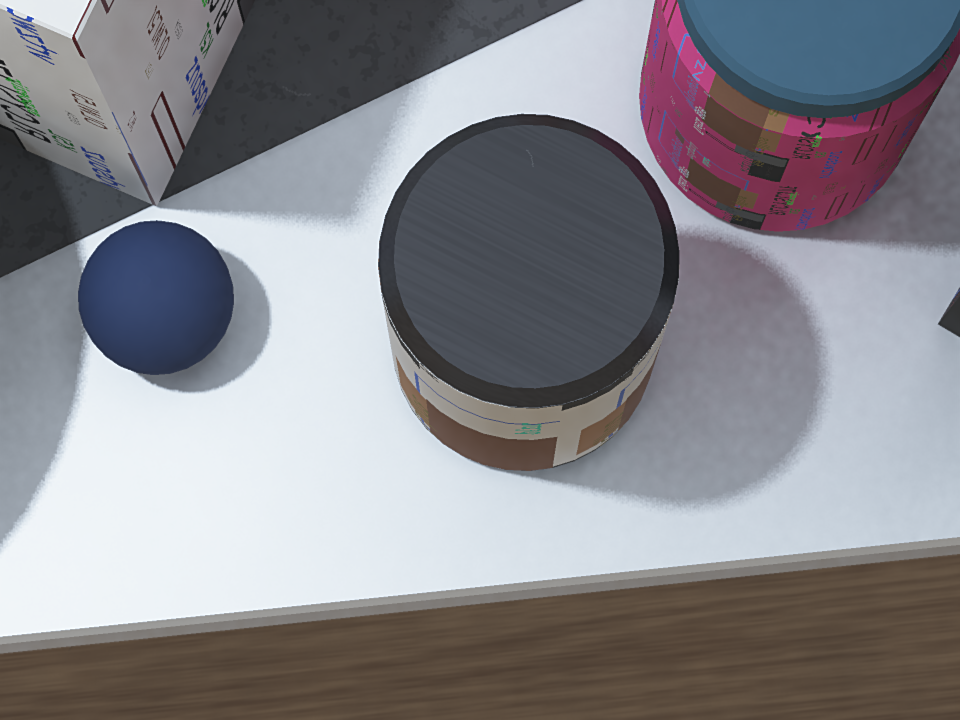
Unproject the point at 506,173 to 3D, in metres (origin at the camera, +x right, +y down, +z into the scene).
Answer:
(0.007, -0.046, 0.667)

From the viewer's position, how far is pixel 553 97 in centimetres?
78.5

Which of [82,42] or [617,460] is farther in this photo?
[617,460]

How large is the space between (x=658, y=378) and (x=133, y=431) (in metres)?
0.149

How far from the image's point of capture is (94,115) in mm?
695

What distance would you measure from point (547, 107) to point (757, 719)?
747 millimetres

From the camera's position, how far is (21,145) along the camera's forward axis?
2.546 feet

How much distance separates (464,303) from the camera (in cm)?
66.1

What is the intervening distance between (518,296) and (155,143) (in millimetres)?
135

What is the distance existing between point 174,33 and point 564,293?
0.433ft

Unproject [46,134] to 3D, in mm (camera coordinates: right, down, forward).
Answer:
(-119, -62, 745)

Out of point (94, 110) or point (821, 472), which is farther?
point (821, 472)

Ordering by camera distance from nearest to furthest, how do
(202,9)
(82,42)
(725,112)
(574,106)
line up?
(82,42) < (725,112) < (202,9) < (574,106)

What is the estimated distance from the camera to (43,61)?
660mm

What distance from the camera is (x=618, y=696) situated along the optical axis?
1.472 m

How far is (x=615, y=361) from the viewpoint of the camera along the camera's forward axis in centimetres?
65.8

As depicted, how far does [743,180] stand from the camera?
0.726 m
